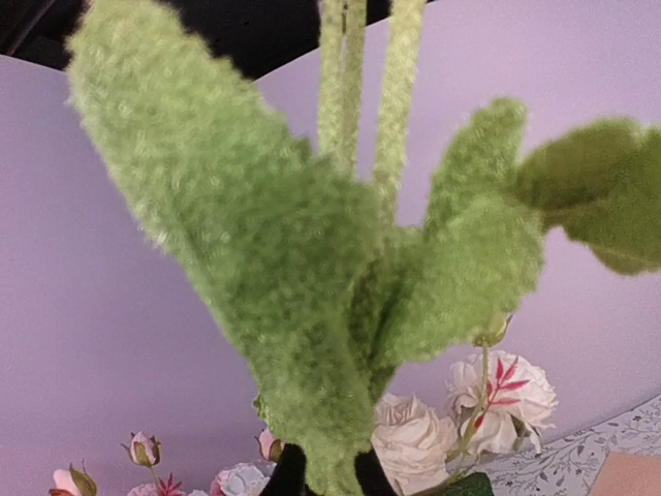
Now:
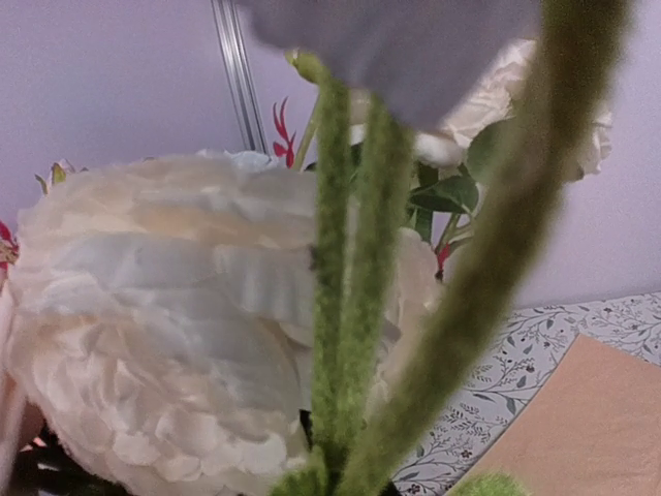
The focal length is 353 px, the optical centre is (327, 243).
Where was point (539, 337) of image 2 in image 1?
[571, 466]
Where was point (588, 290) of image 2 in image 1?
[615, 406]
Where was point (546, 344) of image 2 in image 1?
[578, 471]
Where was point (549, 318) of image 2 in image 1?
[580, 444]
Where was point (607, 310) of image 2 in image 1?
[637, 418]
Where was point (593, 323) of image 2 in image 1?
[623, 437]
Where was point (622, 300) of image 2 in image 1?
[650, 403]
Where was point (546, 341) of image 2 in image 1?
[578, 468]
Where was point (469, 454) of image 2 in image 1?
out of view
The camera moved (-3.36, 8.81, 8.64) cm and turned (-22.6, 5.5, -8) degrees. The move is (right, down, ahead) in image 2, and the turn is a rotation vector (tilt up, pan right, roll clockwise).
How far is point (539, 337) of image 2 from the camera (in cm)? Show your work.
In image 1: (571, 466)
Lens distortion: too large to triangulate
Depth ≈ 57.3 cm
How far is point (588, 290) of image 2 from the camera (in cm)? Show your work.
In image 1: (615, 406)
Lens distortion: too large to triangulate
Depth ≈ 61.6 cm
